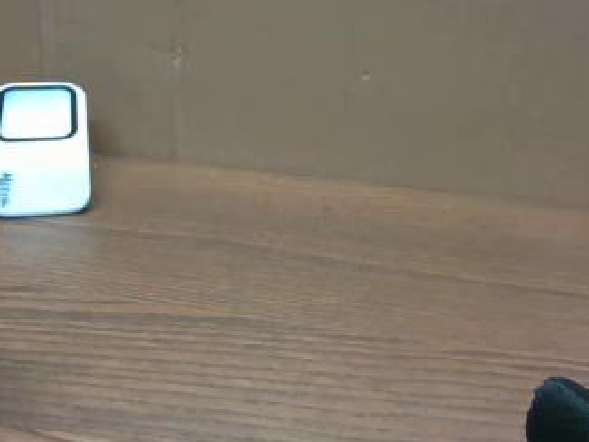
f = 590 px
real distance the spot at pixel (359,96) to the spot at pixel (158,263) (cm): 27.0
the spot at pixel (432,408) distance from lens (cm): 35.5
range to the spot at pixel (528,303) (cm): 46.1
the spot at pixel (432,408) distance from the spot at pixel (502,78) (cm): 35.0
